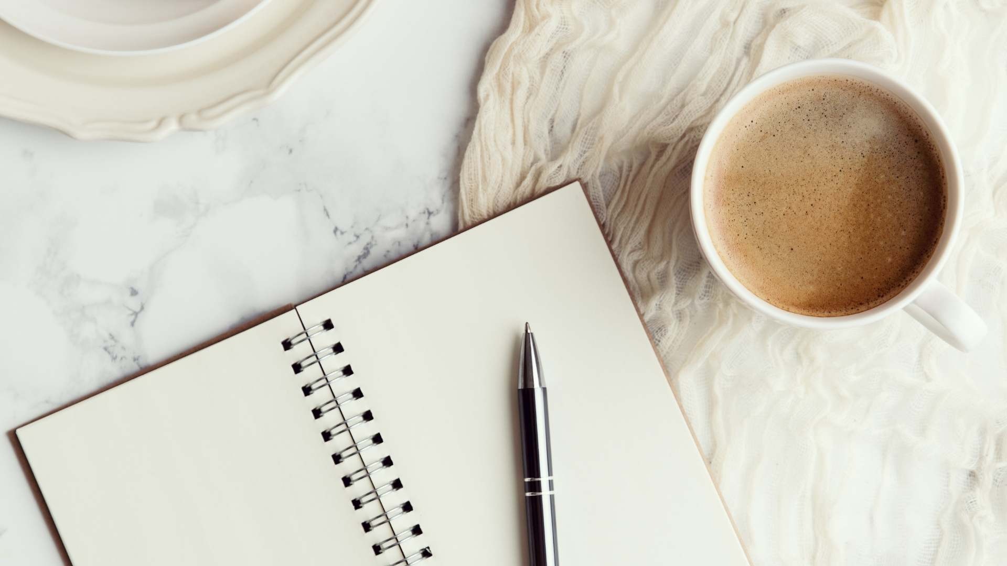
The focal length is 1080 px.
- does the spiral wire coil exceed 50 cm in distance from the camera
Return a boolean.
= False
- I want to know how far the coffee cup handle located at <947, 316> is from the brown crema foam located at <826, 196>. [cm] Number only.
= 5.4
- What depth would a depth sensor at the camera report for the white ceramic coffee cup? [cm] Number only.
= 34.0
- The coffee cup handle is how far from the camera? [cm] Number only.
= 33.8
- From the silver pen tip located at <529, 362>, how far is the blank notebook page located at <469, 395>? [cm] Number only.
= 2.6
